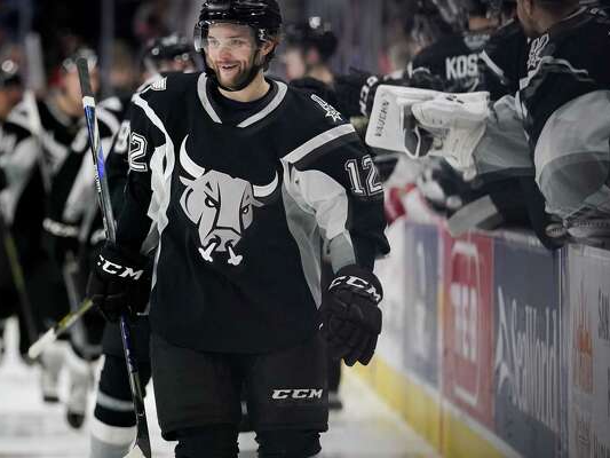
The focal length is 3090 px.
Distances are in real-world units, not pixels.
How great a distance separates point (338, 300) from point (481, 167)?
2.32 m

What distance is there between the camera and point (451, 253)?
37.1 feet

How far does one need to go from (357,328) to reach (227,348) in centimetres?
39

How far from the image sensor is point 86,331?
13.0m

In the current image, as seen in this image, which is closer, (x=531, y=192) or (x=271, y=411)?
(x=271, y=411)

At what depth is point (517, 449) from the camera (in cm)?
908

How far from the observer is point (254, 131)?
676 cm

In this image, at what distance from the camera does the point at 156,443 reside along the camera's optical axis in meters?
10.1

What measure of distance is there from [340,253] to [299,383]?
0.30m

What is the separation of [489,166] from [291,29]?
3120 mm

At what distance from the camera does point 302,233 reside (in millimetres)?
6906

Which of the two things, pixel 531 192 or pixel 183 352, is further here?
pixel 531 192

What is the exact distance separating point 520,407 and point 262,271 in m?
2.47

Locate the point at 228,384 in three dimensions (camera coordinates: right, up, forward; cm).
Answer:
(-17, -34, 681)

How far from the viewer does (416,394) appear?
12.7 meters

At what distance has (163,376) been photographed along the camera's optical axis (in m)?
6.84

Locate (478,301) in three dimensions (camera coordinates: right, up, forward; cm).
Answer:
(58, -24, 1024)

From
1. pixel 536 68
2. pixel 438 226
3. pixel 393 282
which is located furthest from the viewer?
pixel 393 282

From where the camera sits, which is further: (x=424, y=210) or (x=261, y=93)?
(x=424, y=210)

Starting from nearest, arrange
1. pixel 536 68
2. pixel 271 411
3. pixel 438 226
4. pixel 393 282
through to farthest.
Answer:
pixel 271 411
pixel 536 68
pixel 438 226
pixel 393 282

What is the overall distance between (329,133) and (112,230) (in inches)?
37.1

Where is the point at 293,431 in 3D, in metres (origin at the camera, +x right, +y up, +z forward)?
(-0.03, -0.44, 6.79)

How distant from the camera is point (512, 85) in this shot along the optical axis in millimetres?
8474
